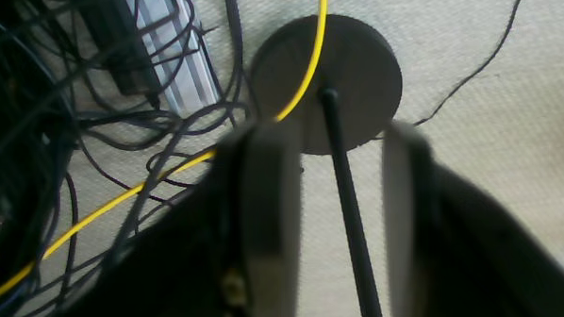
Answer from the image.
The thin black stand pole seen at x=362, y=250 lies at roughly 51.1 centimetres from the camera.
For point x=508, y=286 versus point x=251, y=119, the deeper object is point x=251, y=119.
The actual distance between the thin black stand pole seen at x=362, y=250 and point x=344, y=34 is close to 29.2 centimetres.
